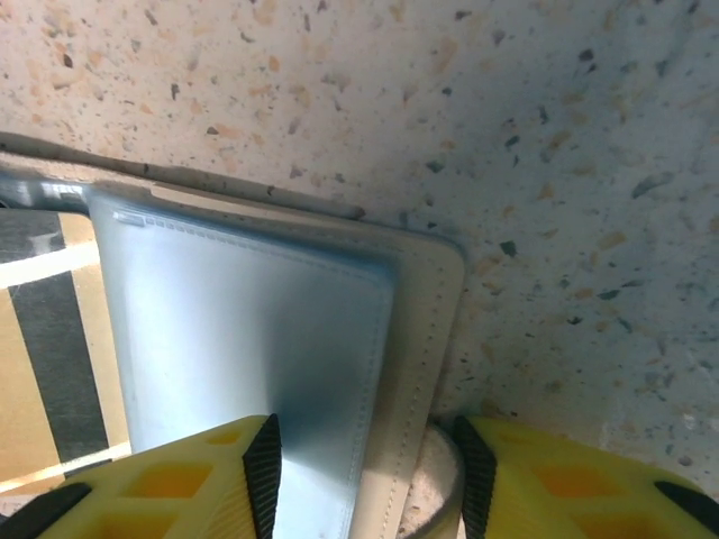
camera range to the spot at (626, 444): 8.1 cm
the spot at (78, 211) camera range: 9.0 cm
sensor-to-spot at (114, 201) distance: 8.7 cm
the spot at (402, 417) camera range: 9.3 cm
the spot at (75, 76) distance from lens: 7.9 cm
